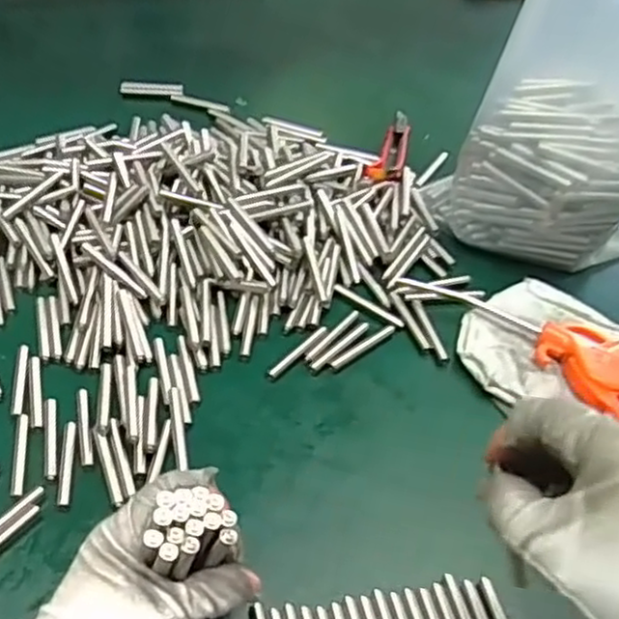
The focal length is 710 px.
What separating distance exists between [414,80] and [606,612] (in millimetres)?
677

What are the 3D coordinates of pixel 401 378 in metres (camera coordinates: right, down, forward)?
(0.060, 0.047, 0.477)

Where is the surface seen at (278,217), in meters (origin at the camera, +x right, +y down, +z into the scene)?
(-0.025, -0.068, 0.552)

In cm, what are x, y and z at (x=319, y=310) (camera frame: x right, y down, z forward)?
(0.6, 0.2, 50.4)

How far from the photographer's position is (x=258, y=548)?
37.3 cm

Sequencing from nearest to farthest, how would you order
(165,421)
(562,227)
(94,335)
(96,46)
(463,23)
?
(165,421)
(94,335)
(562,227)
(463,23)
(96,46)

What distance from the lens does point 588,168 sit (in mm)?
495

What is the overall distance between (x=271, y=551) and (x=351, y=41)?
0.671 m

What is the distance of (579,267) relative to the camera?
567 mm

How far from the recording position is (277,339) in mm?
491

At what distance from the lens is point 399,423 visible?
449mm

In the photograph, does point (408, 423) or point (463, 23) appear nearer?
point (408, 423)

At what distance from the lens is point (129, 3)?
3.203 ft

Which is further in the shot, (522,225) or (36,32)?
(36,32)

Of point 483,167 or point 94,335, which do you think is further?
point 483,167

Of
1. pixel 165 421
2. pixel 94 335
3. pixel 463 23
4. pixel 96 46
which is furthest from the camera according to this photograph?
pixel 96 46

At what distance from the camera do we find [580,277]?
0.577 m

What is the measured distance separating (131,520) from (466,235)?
0.366m

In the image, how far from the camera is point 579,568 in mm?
242

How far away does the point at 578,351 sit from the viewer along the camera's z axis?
47.4cm

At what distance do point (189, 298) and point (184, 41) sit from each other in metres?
0.564

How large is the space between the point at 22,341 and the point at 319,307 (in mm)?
205

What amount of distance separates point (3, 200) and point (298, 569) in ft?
1.208
